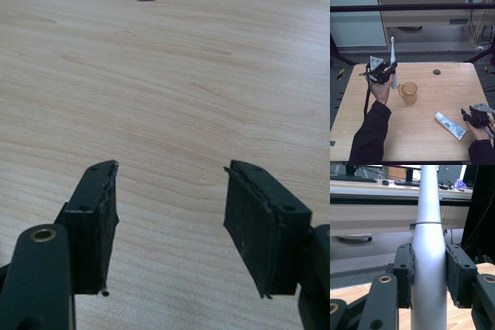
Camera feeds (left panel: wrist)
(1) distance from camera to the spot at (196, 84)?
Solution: Roughly 0.246 m from the viewpoint.
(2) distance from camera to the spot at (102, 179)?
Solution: Roughly 0.090 m from the viewpoint.
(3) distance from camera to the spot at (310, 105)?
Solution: Roughly 0.243 m from the viewpoint.
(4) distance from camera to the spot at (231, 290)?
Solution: Roughly 0.148 m from the viewpoint.
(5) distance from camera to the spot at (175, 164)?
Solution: Roughly 0.193 m from the viewpoint.
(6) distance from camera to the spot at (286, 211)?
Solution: Roughly 0.073 m from the viewpoint.
